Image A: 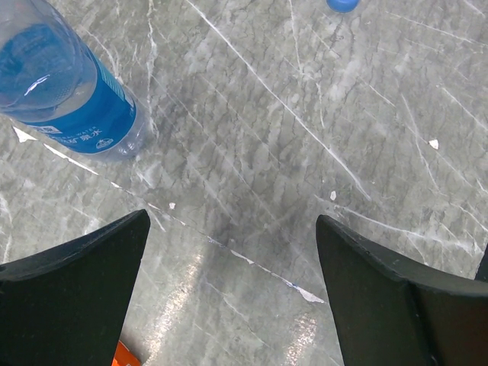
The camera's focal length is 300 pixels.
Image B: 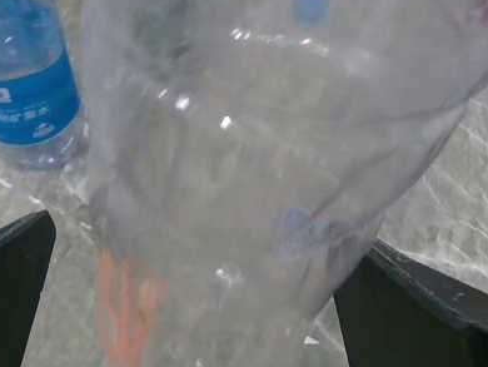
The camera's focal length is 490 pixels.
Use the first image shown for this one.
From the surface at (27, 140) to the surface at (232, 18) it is 9 in.
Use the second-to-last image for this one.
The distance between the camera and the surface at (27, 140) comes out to 11 in.
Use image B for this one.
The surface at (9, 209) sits 12 in from the camera.
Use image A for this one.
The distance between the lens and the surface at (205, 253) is 10 in.
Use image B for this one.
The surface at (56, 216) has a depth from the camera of 13 in.
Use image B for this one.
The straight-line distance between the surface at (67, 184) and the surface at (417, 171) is 10 in.
